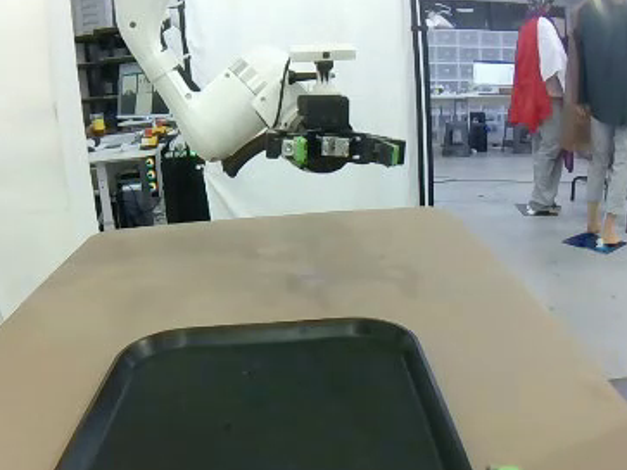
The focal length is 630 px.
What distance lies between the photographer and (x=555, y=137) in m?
4.15

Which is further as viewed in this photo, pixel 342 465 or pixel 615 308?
pixel 615 308

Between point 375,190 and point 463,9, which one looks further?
point 463,9

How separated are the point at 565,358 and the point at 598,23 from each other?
3503 mm

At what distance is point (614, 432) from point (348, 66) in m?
2.04

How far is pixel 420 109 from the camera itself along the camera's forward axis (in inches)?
92.92

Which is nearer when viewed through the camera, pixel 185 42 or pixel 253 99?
pixel 253 99

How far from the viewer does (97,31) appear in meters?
5.22

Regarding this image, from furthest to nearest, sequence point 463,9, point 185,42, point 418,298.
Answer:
point 463,9, point 185,42, point 418,298

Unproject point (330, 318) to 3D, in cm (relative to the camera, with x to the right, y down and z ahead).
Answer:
(1.6, 7.7, 57.0)

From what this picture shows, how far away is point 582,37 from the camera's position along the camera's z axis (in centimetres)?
346.9

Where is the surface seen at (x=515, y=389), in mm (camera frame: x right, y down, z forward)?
(161, 119, 459)

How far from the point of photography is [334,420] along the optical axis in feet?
1.42

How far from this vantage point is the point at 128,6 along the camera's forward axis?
72.5 centimetres

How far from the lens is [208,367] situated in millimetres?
517

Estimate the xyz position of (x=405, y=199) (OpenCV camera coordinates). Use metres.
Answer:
(0.365, -0.143, 2.445)

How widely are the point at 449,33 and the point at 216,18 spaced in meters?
4.48

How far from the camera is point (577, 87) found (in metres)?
3.65

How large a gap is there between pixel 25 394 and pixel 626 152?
390.2 cm

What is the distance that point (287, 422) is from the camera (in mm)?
430

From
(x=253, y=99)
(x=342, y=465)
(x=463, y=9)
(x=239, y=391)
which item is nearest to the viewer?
(x=342, y=465)

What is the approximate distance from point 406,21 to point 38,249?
1.56 meters

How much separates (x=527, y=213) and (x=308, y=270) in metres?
4.03
